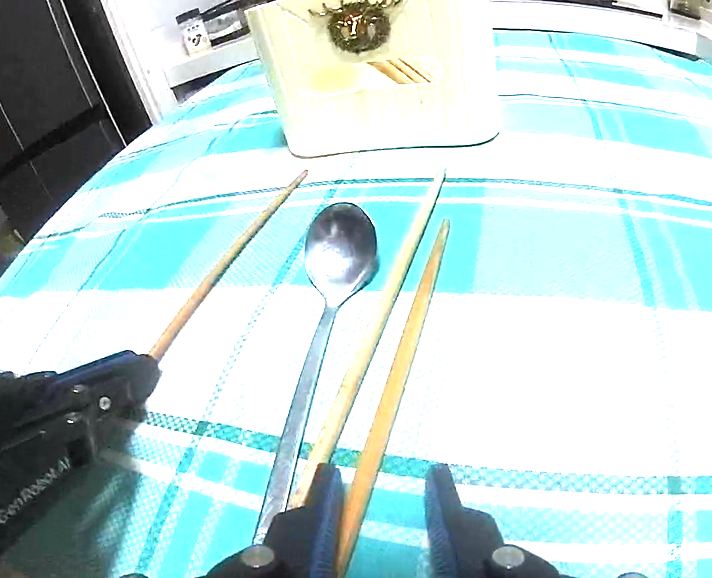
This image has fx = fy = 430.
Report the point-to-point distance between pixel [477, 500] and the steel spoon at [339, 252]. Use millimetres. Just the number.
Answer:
118
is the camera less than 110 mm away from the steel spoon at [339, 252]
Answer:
No
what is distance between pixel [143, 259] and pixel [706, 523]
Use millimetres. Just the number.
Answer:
326
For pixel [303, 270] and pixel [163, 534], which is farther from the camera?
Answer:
pixel [303, 270]
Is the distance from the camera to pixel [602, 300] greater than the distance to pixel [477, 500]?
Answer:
Yes
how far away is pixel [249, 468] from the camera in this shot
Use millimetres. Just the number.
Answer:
136
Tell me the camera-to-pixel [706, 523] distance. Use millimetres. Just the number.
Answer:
81
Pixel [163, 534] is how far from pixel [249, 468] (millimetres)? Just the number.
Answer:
42
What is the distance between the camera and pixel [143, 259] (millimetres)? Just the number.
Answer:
265
